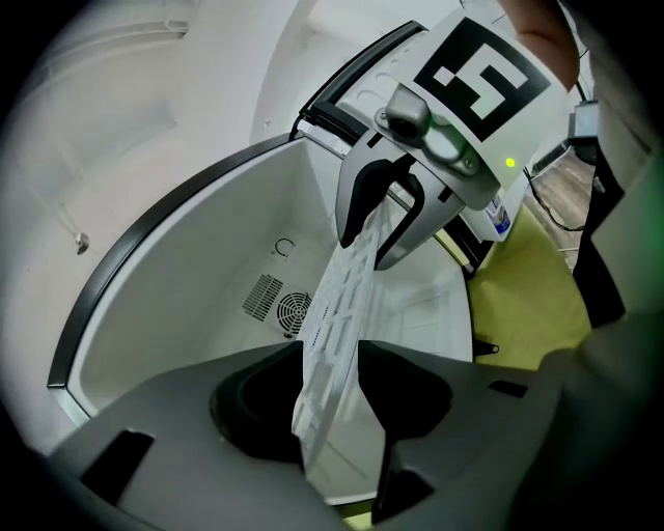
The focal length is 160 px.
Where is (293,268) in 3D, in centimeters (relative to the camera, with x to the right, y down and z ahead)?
(-8.6, 0.7, 33.8)

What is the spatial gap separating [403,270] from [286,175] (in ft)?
1.053

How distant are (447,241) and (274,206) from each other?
349mm

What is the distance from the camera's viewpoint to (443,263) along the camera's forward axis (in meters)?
0.307

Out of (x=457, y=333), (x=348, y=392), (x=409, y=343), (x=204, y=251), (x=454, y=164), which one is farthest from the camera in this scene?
(x=409, y=343)

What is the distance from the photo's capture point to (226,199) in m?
0.130

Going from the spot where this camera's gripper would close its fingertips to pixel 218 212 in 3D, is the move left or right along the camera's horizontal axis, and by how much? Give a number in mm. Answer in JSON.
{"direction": "left", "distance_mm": 117}

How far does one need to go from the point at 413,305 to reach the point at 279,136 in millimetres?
445

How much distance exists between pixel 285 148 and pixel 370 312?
383 mm

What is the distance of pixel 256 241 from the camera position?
273mm

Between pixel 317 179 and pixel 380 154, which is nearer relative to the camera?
pixel 380 154

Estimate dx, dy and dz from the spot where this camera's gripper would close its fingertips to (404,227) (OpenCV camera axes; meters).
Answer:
(0.051, -0.084, 0.010)

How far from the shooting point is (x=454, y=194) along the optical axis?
8.9 centimetres

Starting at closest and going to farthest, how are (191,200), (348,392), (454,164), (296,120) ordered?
(454,164) → (191,200) → (296,120) → (348,392)

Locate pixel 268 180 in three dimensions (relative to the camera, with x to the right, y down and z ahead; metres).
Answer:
(-0.085, -0.112, 0.186)

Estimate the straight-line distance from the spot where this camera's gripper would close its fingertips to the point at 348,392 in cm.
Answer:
27.1

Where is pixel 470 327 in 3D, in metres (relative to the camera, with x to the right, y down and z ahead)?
(0.256, 0.116, 0.223)

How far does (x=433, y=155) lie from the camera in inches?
3.08

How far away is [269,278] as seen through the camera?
30.6cm

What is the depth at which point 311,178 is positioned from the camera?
0.839 ft

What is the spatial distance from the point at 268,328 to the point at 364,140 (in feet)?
1.002

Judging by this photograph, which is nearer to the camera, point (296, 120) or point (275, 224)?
point (296, 120)

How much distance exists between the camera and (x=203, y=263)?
0.145 m

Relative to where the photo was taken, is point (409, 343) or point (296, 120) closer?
point (296, 120)

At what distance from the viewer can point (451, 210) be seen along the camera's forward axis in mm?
94

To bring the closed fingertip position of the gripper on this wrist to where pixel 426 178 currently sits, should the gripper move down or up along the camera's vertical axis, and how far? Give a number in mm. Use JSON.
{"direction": "up", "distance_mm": 116}

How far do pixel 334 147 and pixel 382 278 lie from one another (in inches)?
12.80
